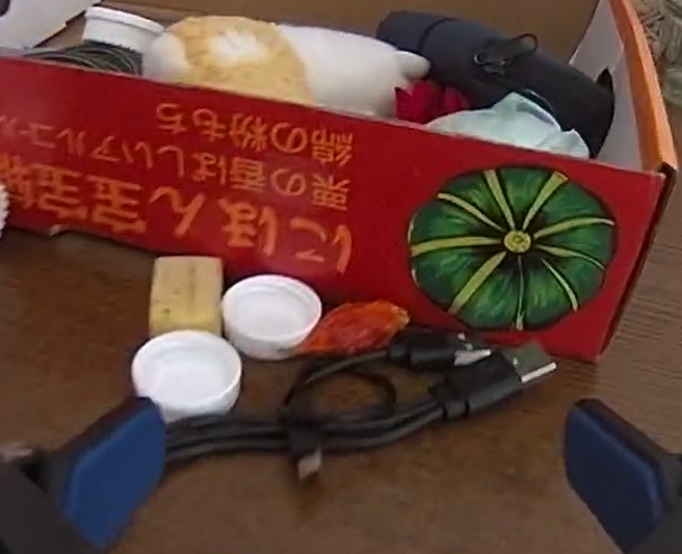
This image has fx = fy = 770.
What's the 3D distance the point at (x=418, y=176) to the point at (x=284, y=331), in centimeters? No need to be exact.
Approximately 6 cm.
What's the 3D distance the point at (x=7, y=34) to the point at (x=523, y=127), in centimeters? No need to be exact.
Approximately 29 cm.
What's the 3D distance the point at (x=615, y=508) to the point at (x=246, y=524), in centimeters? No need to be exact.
Approximately 10 cm.
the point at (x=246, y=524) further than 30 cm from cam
No.
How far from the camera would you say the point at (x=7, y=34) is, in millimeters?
It's roughly 377 mm from the lens.
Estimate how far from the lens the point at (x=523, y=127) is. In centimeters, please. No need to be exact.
Maybe 24 cm.
